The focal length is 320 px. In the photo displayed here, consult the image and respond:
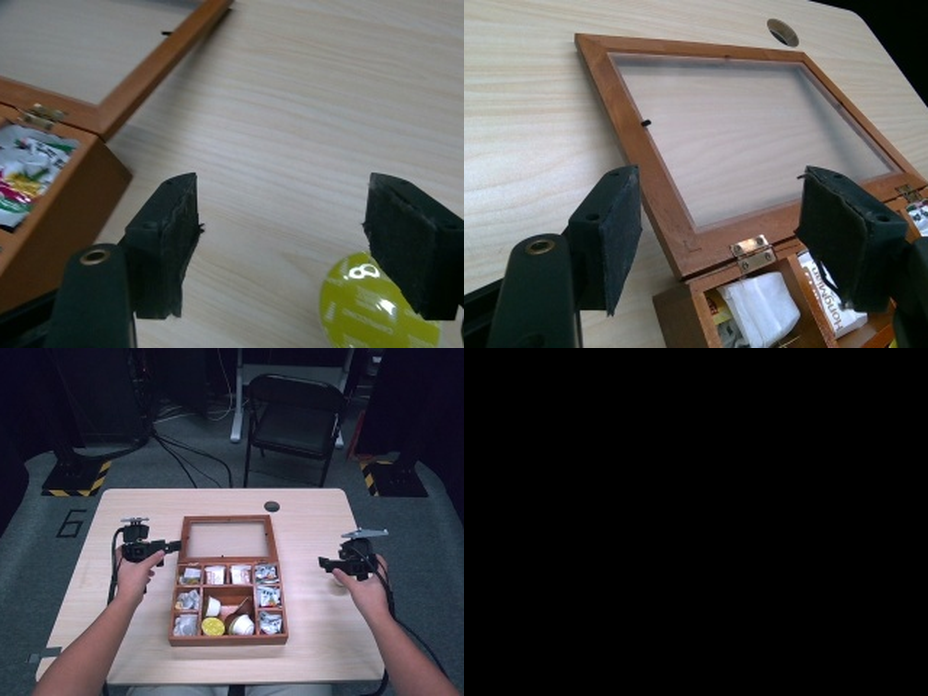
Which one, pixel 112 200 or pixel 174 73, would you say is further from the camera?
pixel 174 73

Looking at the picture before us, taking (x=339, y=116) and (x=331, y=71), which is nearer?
(x=339, y=116)

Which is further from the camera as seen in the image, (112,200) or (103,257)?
(112,200)

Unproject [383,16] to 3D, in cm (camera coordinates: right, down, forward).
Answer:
(13.6, -14.2, 27.2)

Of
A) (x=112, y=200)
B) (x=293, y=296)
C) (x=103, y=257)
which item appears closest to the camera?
(x=103, y=257)

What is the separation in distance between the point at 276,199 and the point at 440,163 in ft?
0.37

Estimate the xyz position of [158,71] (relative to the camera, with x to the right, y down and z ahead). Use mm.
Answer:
(-49, -70, 218)

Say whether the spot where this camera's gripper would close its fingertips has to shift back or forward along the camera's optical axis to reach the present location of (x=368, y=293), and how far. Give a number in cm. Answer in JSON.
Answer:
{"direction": "forward", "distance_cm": 2.6}

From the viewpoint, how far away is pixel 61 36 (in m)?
0.31

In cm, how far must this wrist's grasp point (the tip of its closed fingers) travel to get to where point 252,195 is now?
9.8

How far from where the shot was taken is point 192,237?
0.09 meters

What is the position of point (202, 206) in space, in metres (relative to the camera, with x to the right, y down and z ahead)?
(-0.019, 0.022, 0.211)

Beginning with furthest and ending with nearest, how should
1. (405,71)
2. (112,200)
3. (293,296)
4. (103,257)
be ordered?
(405,71)
(112,200)
(293,296)
(103,257)

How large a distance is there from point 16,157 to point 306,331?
192 mm

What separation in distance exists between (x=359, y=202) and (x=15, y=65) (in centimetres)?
31.6

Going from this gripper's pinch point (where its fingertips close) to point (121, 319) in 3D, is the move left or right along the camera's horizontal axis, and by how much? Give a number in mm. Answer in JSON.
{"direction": "left", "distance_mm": 34}

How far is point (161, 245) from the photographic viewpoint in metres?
0.07

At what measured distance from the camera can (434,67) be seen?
0.24 m

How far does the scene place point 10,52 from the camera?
12.07 inches

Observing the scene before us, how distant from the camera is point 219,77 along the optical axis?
0.859 ft

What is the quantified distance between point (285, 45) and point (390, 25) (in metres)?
0.10

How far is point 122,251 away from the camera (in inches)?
2.66

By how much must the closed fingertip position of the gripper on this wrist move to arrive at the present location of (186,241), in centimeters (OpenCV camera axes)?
(-2.9, 1.1, -2.8)

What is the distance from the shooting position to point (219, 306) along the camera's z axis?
0.18m

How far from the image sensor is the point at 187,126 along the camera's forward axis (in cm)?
24.2

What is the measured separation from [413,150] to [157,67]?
0.19 m

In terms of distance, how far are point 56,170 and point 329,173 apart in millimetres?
167
